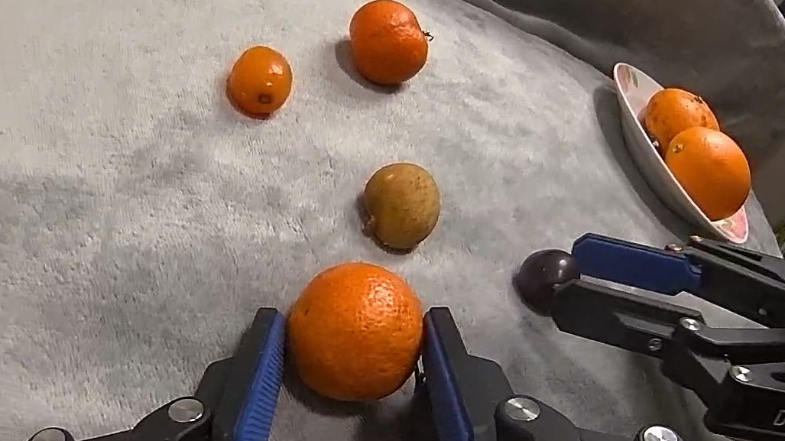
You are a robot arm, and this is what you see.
Query: Seen from the camera, does reaching the tangerine at <670, 111> from its left put the hand between the smaller orange fruit at <258, 83> and the tangerine at <670, 111>?
Result: yes
Query: To help someone find the tangerine at <670, 111>, should I tell them to look right of the smaller orange fruit at <258, 83> in the image?
Result: yes
Query: In the OpenGL convention, where the camera looks down the negative z axis, which object has the more negative z value, the tangerine at <670, 111> or the smaller orange fruit at <258, 83>?
Result: the tangerine
Query: Reading the picture as a north-up map, is the smaller orange fruit at <258, 83> further south than the small orange fruit at <356, 321>?
Result: no
Query: If the camera moved only as far as the tangerine at <670, 111> is away, would it still fall short of the smaller orange fruit at <258, 83>?
Result: no
